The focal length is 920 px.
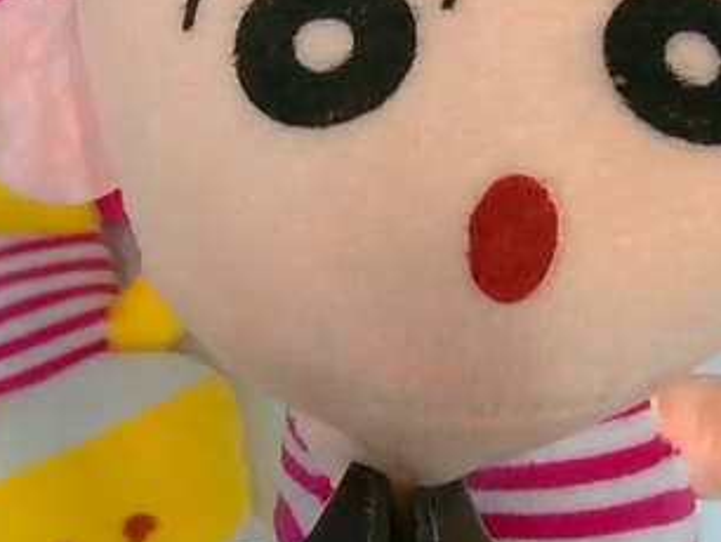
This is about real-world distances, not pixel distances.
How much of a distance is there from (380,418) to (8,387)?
262mm

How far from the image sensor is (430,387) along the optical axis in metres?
0.109

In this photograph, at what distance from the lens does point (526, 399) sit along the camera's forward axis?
0.108m

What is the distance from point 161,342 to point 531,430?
0.268 meters

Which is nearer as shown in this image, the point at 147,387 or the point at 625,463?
the point at 625,463

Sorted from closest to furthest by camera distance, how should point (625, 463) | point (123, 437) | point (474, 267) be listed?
1. point (474, 267)
2. point (625, 463)
3. point (123, 437)

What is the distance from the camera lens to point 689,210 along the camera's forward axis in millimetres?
107

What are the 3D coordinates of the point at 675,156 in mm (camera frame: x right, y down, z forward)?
(37, -13, 108)

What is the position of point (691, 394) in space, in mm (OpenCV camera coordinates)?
(58, 22, 158)

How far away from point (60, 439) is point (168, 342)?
6.2 centimetres

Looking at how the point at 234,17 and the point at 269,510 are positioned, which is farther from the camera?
the point at 269,510

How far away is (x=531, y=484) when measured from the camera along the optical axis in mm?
143

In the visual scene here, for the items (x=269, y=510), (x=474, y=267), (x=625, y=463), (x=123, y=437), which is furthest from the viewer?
(x=269, y=510)

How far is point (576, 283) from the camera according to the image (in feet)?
0.347

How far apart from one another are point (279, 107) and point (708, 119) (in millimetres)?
50

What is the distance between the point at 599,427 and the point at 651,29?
2.53 inches

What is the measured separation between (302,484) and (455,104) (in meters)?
0.068

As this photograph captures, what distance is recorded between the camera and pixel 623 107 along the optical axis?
10.8 centimetres

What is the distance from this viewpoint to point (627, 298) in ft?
0.349

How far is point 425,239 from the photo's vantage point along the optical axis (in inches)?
4.18

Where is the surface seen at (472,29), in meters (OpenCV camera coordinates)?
(0.013, -0.028, 0.110)

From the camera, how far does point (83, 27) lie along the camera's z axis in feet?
0.394

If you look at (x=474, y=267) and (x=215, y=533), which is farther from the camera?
(x=215, y=533)
